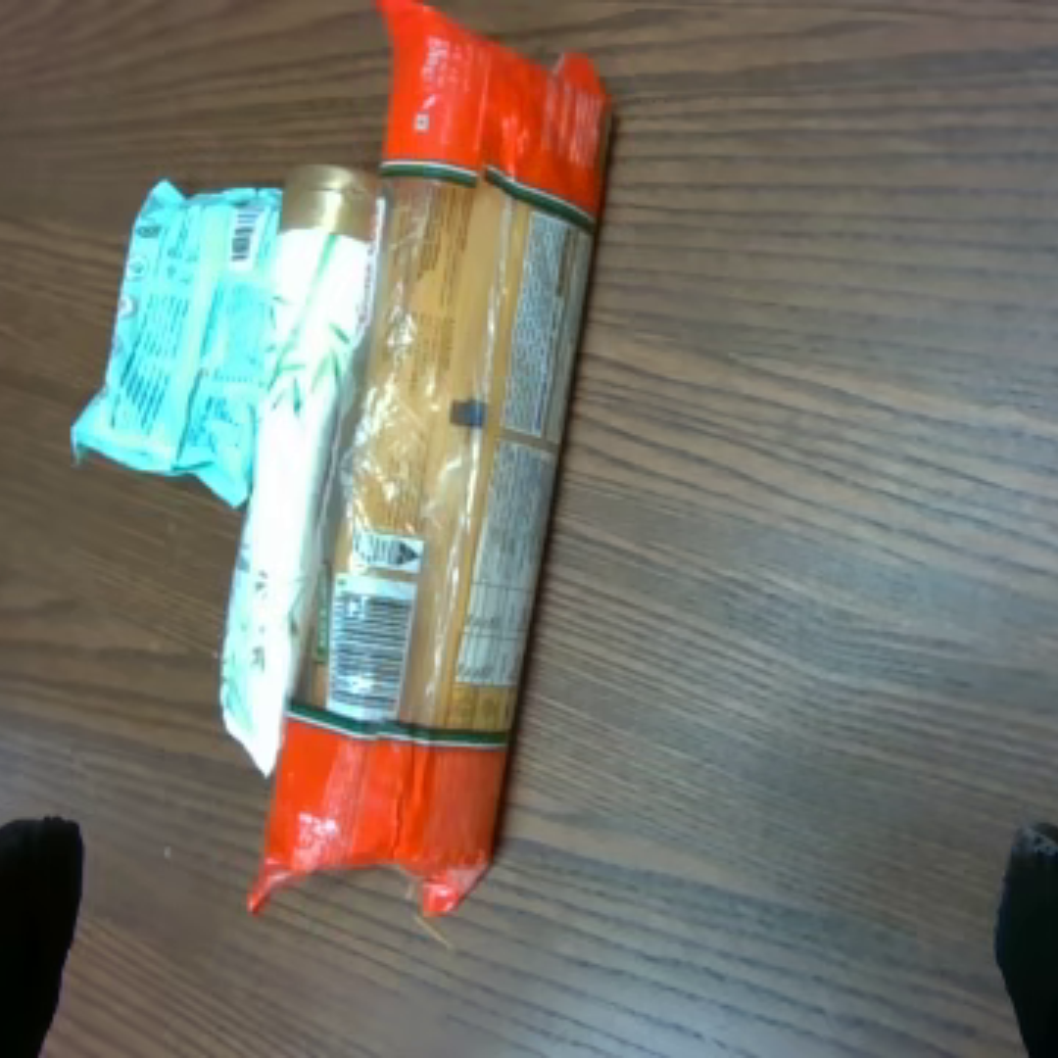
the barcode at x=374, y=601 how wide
approx. 2.4cm

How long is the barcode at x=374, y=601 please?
approx. 4.4cm

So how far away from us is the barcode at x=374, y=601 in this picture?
approx. 30.3cm

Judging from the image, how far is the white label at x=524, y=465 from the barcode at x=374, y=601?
approx. 6.8cm

